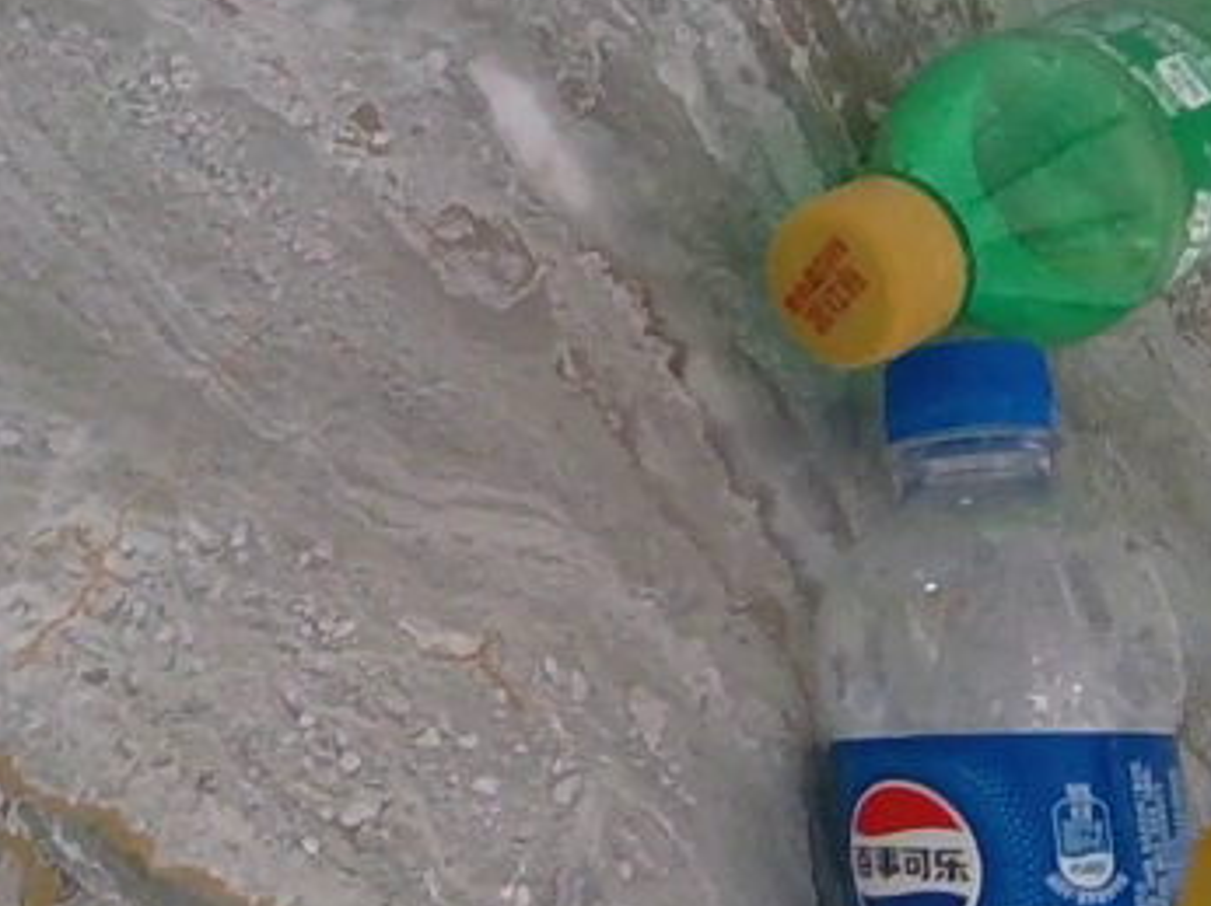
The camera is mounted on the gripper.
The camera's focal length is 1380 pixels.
Would you mind estimating how wide the yellow screw cap at pixel <869, 260> is?
about 3.1 cm
depth from camera for the green bottle at pixel <1079, 155>
about 23.8 cm
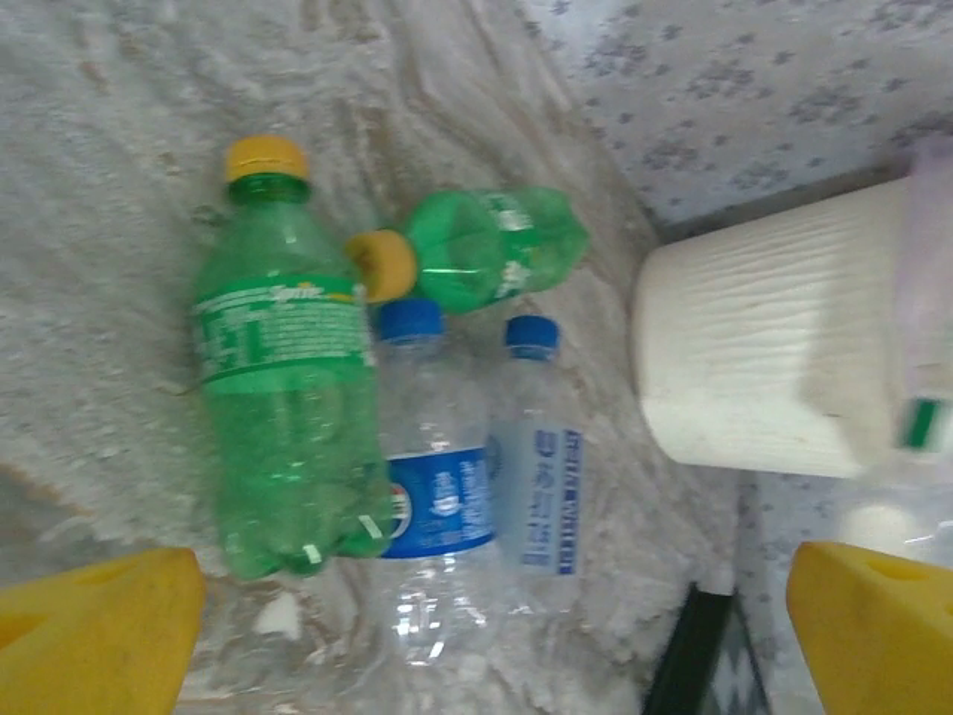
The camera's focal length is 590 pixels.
Would you mind estimating how wide the green bottle at pixel <283, 338> is?
about 5.6 cm
depth from camera for the green bottle at pixel <283, 338>
about 19.0 cm
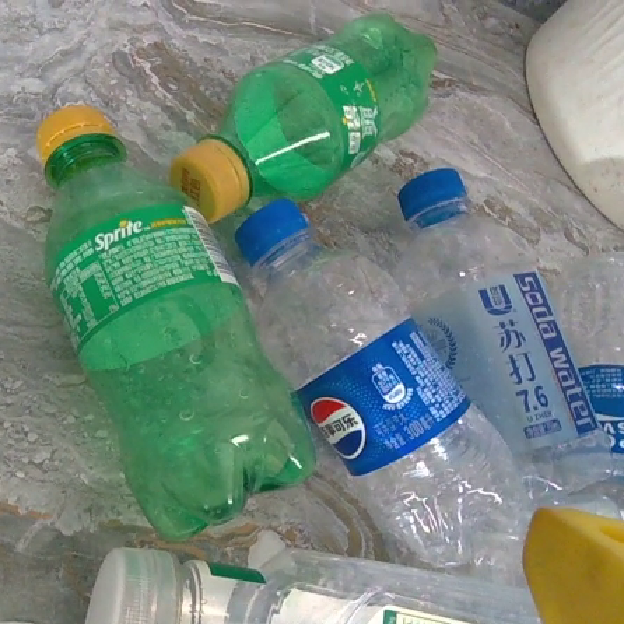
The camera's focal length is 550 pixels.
depth from camera for the green-printed label at pixel <346, 80>
about 23.1 cm
